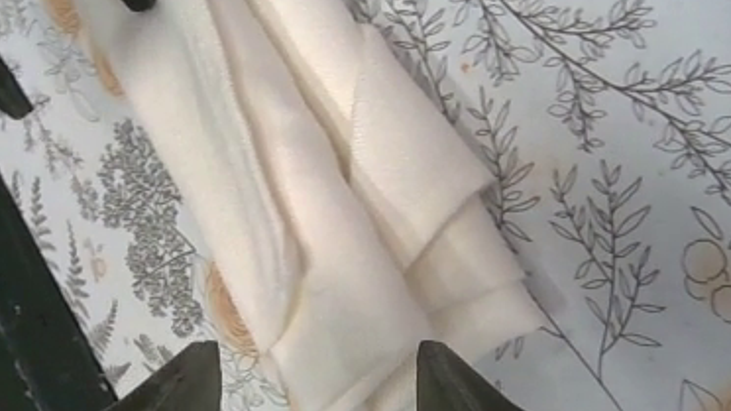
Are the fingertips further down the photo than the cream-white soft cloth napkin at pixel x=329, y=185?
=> yes
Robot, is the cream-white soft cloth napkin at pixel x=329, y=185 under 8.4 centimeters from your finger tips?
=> yes
